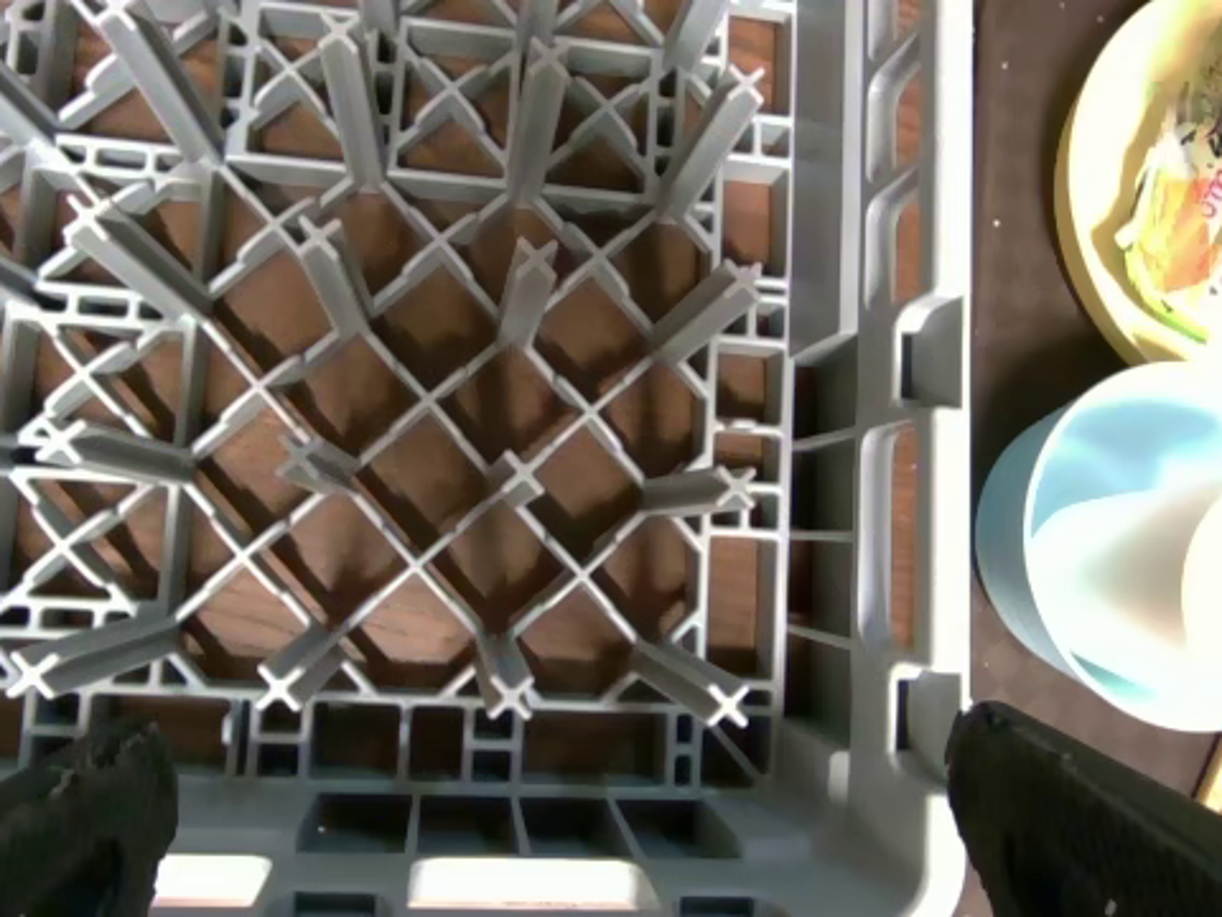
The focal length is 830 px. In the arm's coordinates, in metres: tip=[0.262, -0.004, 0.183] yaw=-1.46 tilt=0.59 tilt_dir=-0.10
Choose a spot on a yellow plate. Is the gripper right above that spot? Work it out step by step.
Yellow plate: at (1149, 54)
Spot straight below the gripper: (472, 624)
Offset right in the image ≈ 0.258 m
Offset up in the image ≈ 0.219 m
Image right, in the arm's axes = (cos(yaw), sin(yaw)) = (cos(-1.46), sin(-1.46)) = (0.111, -0.994)
Image up, in the arm's axes = (-sin(yaw), cos(yaw)) = (0.994, 0.111)
Move = offset right * image right + offset up * image up = 0.258 * (0.111, -0.994) + 0.219 * (0.994, 0.111) = (0.246, -0.232) m
Target = tip + move = (0.262, -0.004) + (0.246, -0.232) = (0.508, -0.236) m
Distance to move = sqrt(0.246^2 + (-0.232)^2) = 0.338 m
Lined up (within 0.02 m)? 0.338 >= 0.02, so no
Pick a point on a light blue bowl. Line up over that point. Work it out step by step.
Light blue bowl: at (1167, 431)
Spot straight below the gripper: (472, 624)
Offset right in the image ≈ 0.247 m
Offset up in the image ≈ 0.069 m
Image right, in the arm's axes = (cos(yaw), sin(yaw)) = (cos(-1.46), sin(-1.46)) = (0.111, -0.994)
Image up, in the arm's axes = (-sin(yaw), cos(yaw)) = (0.994, 0.111)
Move = offset right * image right + offset up * image up = 0.247 * (0.111, -0.994) + 0.069 * (0.994, 0.111) = (0.096, -0.238) m
Target = tip + move = (0.262, -0.004) + (0.096, -0.238) = (0.358, -0.242) m
Distance to move = sqrt(0.096^2 + (-0.238)^2) = 0.257 m
Lined up to begin with (within 0.02 m)? 0.257 >= 0.02, so no
